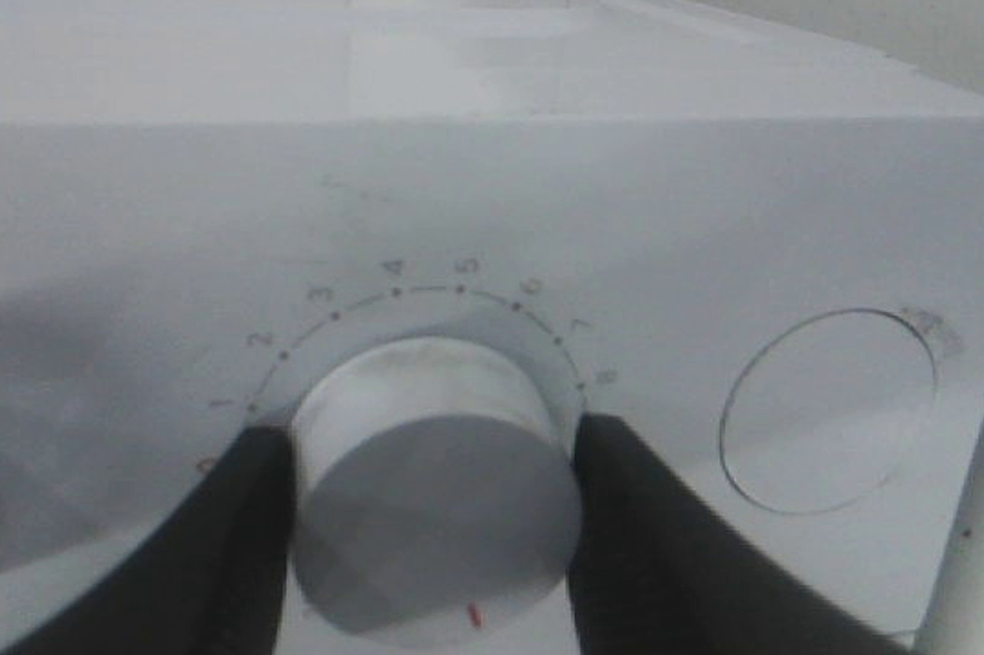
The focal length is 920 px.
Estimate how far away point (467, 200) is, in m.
0.109
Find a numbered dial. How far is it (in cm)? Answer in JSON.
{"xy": [426, 538], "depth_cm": 10.8}
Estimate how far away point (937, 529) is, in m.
0.144
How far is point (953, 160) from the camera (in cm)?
12.2
